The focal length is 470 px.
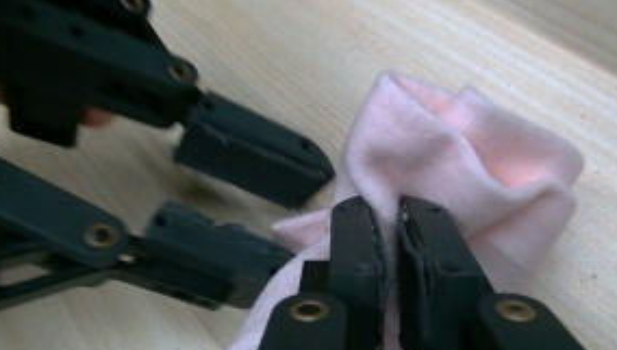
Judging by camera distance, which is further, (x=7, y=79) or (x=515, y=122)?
(x=7, y=79)

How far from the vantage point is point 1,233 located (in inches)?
3.68

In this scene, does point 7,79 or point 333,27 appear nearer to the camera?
point 7,79

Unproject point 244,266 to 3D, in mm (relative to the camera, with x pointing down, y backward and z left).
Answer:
(23, -117, 16)

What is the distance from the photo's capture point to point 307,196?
14.3 cm

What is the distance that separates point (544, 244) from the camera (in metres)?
0.094

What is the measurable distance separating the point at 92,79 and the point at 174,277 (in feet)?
0.173

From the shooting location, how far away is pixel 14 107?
13.4cm

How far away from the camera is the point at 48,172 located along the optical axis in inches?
7.19

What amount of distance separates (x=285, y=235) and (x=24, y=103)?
7.9cm

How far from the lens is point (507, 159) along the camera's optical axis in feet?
0.302

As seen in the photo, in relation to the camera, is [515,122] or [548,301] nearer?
[515,122]

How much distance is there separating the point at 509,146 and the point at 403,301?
3.7cm

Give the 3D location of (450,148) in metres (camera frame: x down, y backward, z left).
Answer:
(-0.005, -0.084, -0.026)

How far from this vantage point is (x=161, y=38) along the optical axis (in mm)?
196

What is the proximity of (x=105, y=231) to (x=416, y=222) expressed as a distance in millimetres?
63

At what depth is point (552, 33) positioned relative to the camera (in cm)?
14.6

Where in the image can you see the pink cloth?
(476,153)
